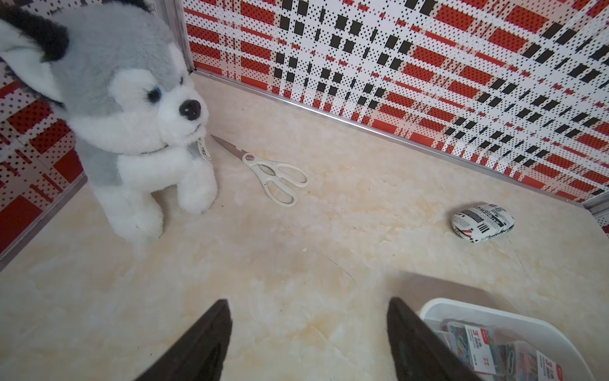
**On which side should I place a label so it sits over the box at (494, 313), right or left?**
right

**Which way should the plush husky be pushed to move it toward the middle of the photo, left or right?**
right

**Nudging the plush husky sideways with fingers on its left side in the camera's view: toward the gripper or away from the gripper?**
toward the gripper

